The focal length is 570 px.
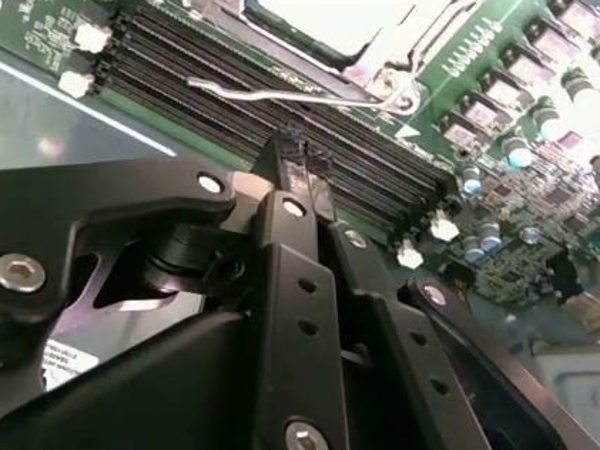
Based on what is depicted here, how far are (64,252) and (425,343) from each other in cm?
5.8

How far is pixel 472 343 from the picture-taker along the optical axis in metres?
0.111

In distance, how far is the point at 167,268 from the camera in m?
0.106

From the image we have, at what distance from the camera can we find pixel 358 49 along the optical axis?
0.186m

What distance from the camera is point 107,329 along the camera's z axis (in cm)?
16.0

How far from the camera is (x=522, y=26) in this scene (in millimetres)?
185

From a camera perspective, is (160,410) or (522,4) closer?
(160,410)

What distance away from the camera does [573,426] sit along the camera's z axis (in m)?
0.099

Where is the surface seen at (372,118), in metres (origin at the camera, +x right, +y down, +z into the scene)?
(0.027, -0.039, 0.212)

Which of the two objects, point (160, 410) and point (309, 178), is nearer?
point (160, 410)

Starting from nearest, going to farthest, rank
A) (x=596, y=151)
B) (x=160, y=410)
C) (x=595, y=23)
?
(x=160, y=410), (x=595, y=23), (x=596, y=151)

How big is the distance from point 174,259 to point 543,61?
146mm

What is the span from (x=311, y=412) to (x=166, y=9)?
0.526 feet

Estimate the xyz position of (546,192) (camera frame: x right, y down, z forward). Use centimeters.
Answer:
(9.6, -1.3, 23.0)

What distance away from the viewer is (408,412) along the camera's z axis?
0.080 m

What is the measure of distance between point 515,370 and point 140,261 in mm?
72

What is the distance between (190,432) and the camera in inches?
2.58

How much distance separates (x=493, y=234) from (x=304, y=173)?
125 mm

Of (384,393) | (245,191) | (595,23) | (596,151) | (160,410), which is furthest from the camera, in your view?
(596,151)

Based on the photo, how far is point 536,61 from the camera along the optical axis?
0.613 ft

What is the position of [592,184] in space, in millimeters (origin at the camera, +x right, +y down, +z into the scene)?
(111, -16, 226)

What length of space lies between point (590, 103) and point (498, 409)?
0.132 metres

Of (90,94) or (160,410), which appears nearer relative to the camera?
(160,410)
